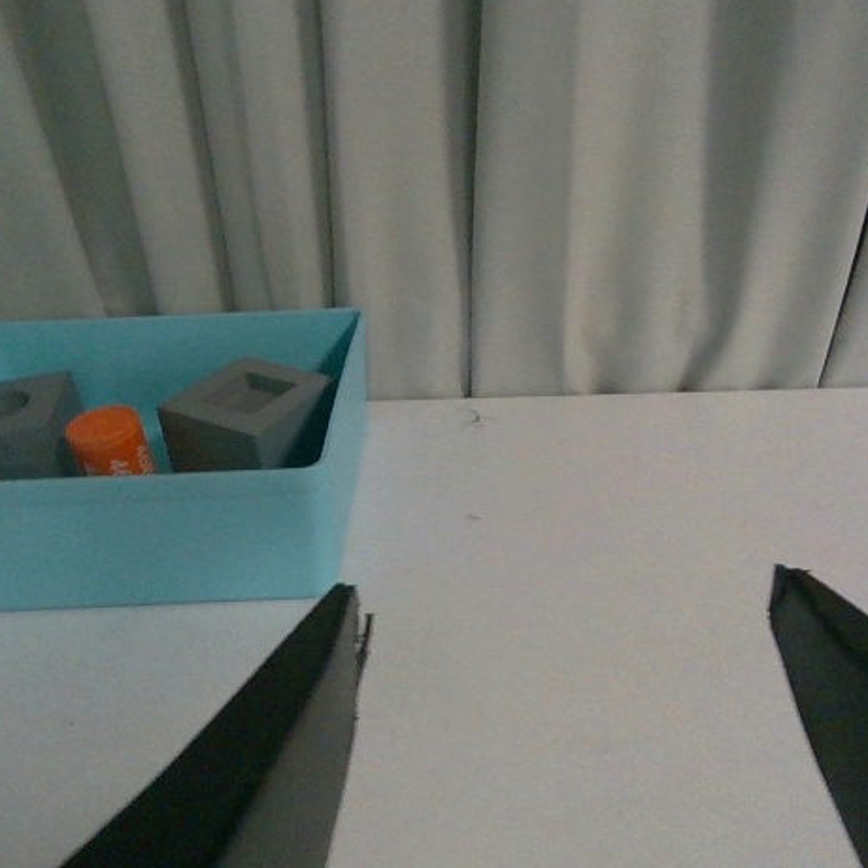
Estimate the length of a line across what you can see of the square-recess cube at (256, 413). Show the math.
Physical span ≈ 10.9 cm
Edges: (159, 417), (319, 411)
Span in pixels = sqrt((319 - 159)^2 + (417 - 411)^2) = 160 px
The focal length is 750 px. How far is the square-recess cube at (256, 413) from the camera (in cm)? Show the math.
Depth = focal length * physical span / span in pixels = 750 * 10.9 / 160 = 51.1 cm
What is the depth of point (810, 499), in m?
0.554
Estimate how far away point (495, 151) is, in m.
0.557
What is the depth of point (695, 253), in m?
0.629
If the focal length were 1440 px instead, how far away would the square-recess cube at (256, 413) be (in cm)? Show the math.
Depth = focal length * physical span / span in pixels = 1440 * 10.9 / 160 = 98.1 cm
